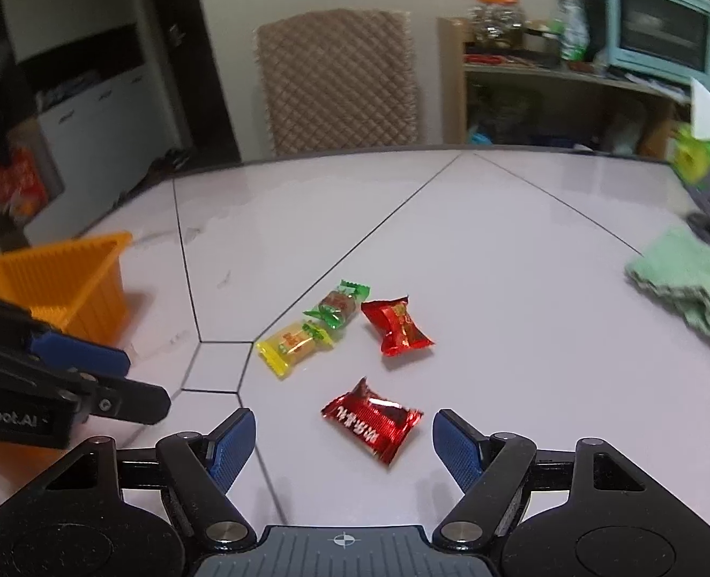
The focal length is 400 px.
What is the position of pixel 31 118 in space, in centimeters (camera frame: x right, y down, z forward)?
(-174.0, -97.5, 149.7)

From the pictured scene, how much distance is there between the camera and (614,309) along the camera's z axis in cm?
26.3

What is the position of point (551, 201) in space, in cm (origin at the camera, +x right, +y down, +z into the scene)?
(21.1, -9.6, 38.8)

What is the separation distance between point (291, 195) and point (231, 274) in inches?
5.73

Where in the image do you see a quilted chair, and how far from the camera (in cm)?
(339, 78), 99.2 cm

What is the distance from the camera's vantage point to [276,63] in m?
0.976

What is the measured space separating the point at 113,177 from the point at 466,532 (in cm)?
281.3

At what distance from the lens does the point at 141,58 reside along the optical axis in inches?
92.89

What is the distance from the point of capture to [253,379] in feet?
0.845

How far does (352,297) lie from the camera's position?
286 mm

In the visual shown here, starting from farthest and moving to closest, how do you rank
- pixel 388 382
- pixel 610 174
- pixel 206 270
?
pixel 610 174 → pixel 206 270 → pixel 388 382

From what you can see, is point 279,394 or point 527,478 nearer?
point 527,478

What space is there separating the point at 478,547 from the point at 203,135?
3.417 metres

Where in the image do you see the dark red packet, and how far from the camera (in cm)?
(372, 424), 20.7 cm

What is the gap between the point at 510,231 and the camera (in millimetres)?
352

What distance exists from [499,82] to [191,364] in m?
1.268

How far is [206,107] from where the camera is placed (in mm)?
2780

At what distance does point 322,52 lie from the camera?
0.956 m
